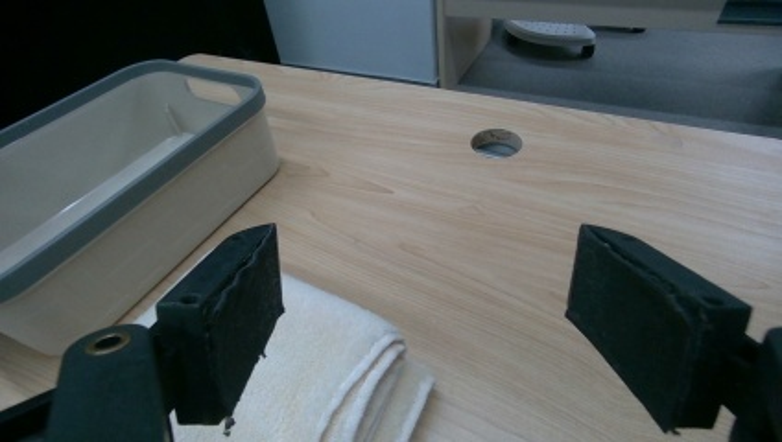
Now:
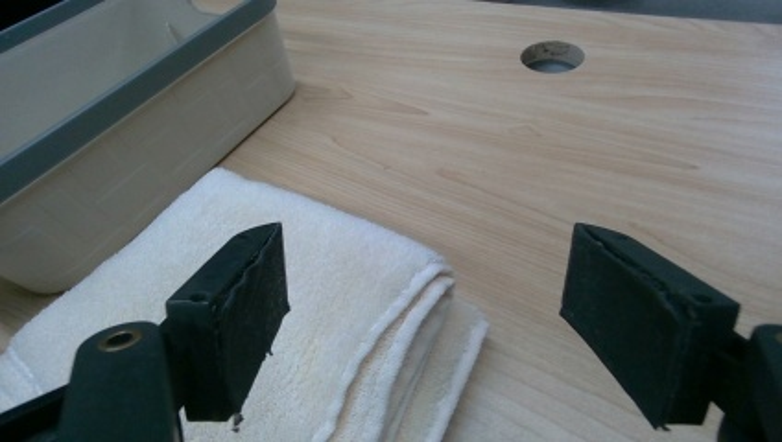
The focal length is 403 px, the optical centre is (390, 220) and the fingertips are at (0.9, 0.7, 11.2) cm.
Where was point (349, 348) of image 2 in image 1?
[323, 403]
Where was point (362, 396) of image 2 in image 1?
[332, 440]
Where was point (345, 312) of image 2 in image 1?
[320, 373]
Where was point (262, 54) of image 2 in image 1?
[253, 141]
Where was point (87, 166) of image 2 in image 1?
[105, 247]
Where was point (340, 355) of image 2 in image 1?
[316, 408]
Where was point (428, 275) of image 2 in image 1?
[384, 344]
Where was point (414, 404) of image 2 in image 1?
out of view
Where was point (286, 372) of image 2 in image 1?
[274, 423]
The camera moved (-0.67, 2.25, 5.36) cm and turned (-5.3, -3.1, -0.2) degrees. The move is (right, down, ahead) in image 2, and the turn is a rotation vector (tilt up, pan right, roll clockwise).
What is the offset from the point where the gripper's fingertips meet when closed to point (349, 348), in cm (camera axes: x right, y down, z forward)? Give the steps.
Match in image 1: (323, 403)
Lens distortion: small, but the shift is too small to rely on once the turn is undone
Estimated depth ≈ 14.7 cm
Right of the camera = (x - centre x) × depth / focal length = (349 - 390) × 14.7 / 403 = -1.5 cm
Down from the camera = (y - centre y) × depth / focal length = (348 - 220) × 14.7 / 403 = 4.7 cm
From the fingertips = (right, down, depth) - fingertips = (-1.5, 4.7, 14.7) - (0.9, 0.7, 11.2) = (-2.4, 4.0, 3.5) cm
Is that point where the fingertips would close? no
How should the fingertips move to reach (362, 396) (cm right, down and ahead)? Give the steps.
Match in image 1: (332, 440)
Lens distortion: small
With the camera's turn undone = (332, 440) rotated by (5.3, 3.1, 0.2) degrees = (356, 392)
Parallax in x = 356 - 362 = -6 px, too small to triangulate
Estimated depth ≈ 13.9 cm
Right of the camera = (x - centre x) × depth / focal length = (362 - 390) × 13.9 / 403 = -1.0 cm
Down from the camera = (y - centre y) × depth / focal length = (396 - 220) × 13.9 / 403 = 6.1 cm
From the fingertips = (right, down, depth) - fingertips = (-1.0, 6.1, 13.9) - (0.9, 0.7, 11.2) = (-1.9, 5.4, 2.7) cm
Is that point where the fingertips would close? no
